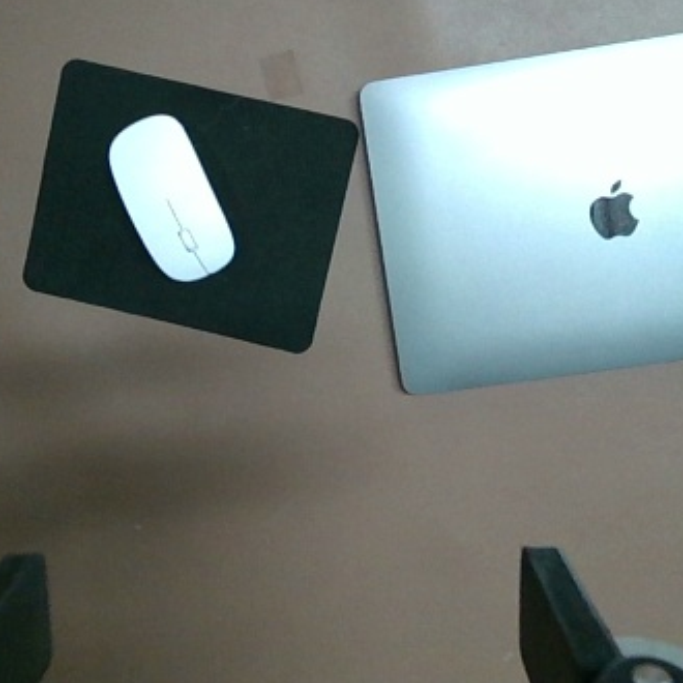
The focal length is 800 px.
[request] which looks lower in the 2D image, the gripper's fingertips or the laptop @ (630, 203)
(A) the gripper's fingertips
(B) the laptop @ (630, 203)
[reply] A
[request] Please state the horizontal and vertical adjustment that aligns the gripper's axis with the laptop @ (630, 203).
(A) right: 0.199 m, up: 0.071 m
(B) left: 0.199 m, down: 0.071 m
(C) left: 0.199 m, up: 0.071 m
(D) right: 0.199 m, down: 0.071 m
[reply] A
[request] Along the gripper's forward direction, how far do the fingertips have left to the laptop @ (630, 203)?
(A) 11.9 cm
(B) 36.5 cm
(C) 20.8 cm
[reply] B
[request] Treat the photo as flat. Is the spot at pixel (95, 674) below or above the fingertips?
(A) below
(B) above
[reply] A
